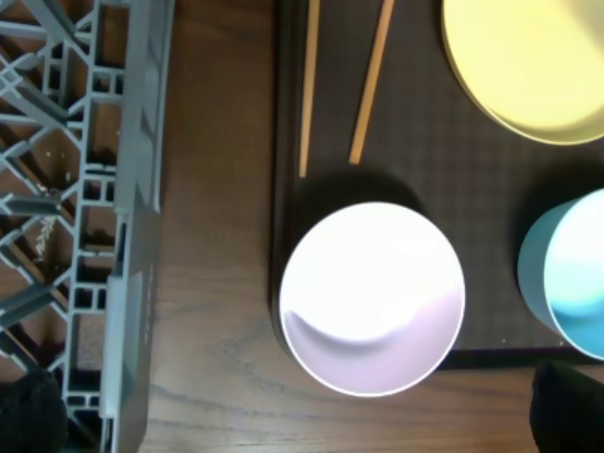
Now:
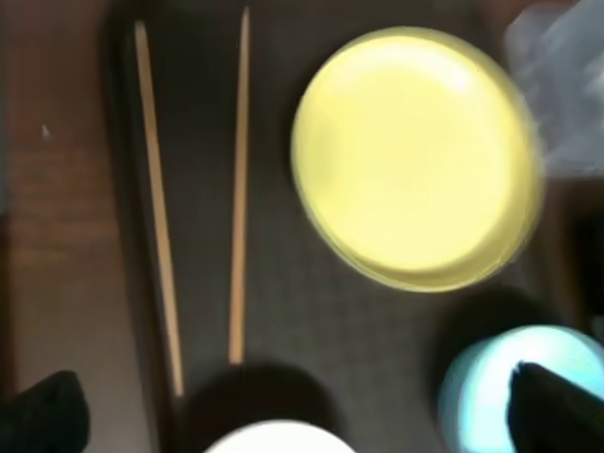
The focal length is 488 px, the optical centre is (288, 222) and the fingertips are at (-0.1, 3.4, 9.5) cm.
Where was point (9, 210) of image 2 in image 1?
out of view
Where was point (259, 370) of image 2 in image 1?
[372, 174]
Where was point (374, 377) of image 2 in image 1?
[468, 210]
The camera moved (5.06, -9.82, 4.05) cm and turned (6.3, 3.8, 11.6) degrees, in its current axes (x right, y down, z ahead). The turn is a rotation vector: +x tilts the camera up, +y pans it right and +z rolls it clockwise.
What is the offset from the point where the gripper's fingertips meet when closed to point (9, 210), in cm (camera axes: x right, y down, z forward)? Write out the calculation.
In image 1: out of view, so can't triangulate
Depth by eye ≈ 29.5 cm
Right of the camera ≈ -17.1 cm
Down from the camera ≈ -0.8 cm
From the fingertips = (right, down, depth) - fingertips = (-17.1, -0.8, 29.5) - (-0.1, 3.4, 9.5) = (-17.0, -4.2, 20.0) cm
Would closing now pinch that exact spot? no
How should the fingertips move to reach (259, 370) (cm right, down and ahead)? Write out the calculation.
In image 1: (372, 174)
Lens distortion: small
Without the rotation = (372, 174) rotated by (-6.3, -3.8, -11.6) degrees = (333, 215)
Parallax in y = 215 - 370 = -155 px
Pixels from centre = 215 - 222 = -7 px
Depth = (focal length · move down - pixels from centre · move ahead) / parallax = (488 · (-9.82) - (-7) · 4.05) / (-155) = (-4792.16 - (-28.35)) / (-155) = -4763.81 / (-155) = 30.7 cm
Right of the camera = (x - centre x) · depth / focal length = (259 - 288) · 30.7 / 488 = -1.8 cm
Down from the camera = (y - centre y) · depth / focal length = (370 - 222) · 30.7 / 488 = 9.3 cm
From the fingertips = (right, down, depth) - fingertips = (-1.8, 9.3, 30.7) - (-0.1, 3.4, 9.5) = (-1.7, 5.9, 21.2) cm
Would closing now pinch that exact spot? no
